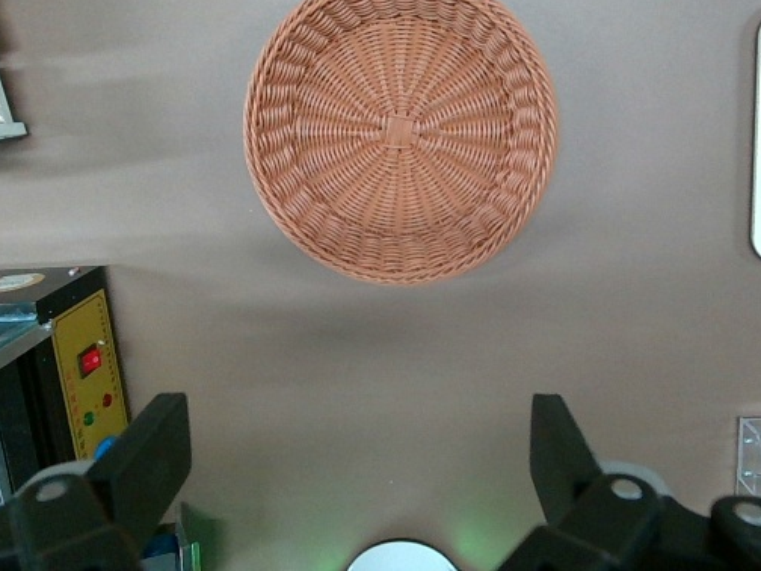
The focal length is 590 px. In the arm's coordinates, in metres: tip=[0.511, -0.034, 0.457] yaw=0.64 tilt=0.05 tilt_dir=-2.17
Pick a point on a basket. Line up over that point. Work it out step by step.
Basket: at (399, 126)
Spot straight below the gripper: (412, 189)
Offset right in the image ≈ -0.012 m
Offset up in the image ≈ 0.064 m
Image right, in the arm's axes = (cos(yaw), sin(yaw)) = (cos(0.64), sin(0.64)) = (0.802, 0.597)
Image up, in the arm's axes = (-sin(yaw), cos(yaw)) = (-0.597, 0.802)
Move = offset right · image right + offset up · image up = -0.012 · (0.802, 0.597) + 0.064 · (-0.597, 0.802) = (-0.048, 0.044) m
New position = tip + move = (0.511, -0.034) + (-0.048, 0.044) = (0.463, 0.010) m
Distance to move = √((-0.048)² + 0.044²) = 0.065 m
Lined up already (within 0.02 m)? 0.065 ≥ 0.02, so no
